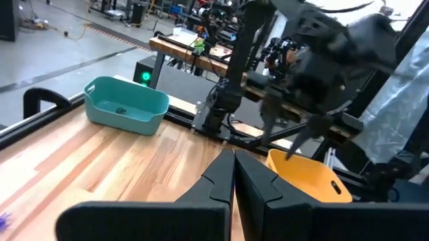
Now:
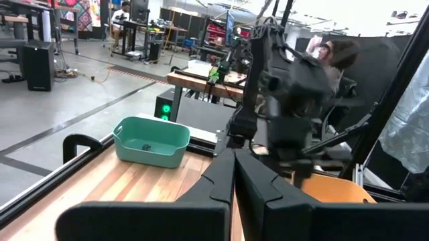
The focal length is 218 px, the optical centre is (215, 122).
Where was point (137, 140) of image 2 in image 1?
[110, 102]
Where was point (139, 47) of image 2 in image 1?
[121, 6]
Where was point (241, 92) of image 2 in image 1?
[226, 67]
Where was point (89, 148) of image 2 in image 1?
[55, 105]
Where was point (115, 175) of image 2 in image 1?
[83, 137]
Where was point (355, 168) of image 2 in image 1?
[328, 151]
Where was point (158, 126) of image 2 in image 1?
[135, 90]
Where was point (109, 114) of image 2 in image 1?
[83, 76]
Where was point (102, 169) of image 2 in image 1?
[69, 129]
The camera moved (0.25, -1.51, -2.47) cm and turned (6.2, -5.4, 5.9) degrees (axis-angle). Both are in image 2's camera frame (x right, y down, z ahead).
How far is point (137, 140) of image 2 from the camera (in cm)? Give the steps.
In image 1: (110, 102)
Lens distortion: small
Without the rotation = (110, 102) rotated by (-6.2, 5.4, -5.9) degrees = (134, 135)
Disparity in y = 135 - 140 = -5 px, too small to triangulate
Depth by eye ≈ 68.8 cm
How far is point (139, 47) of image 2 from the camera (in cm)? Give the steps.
In image 1: (121, 6)
Lens distortion: small
Without the rotation = (121, 6) rotated by (-6.2, 5.4, -5.9) degrees = (139, 46)
Disparity in y = 46 - 47 = -1 px, too small to triangulate
Depth by eye ≈ 583.1 cm
